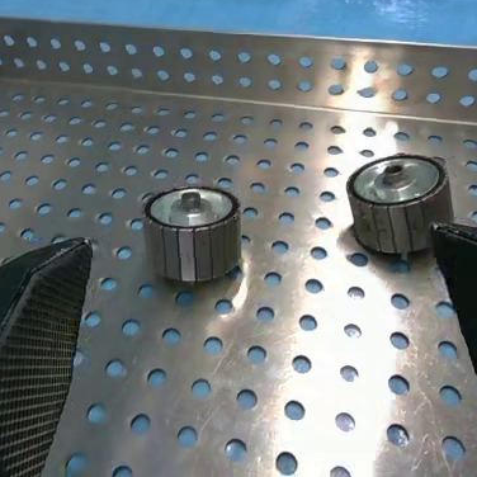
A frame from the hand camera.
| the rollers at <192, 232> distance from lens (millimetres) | 201 |
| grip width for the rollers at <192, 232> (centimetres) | 4.0 |
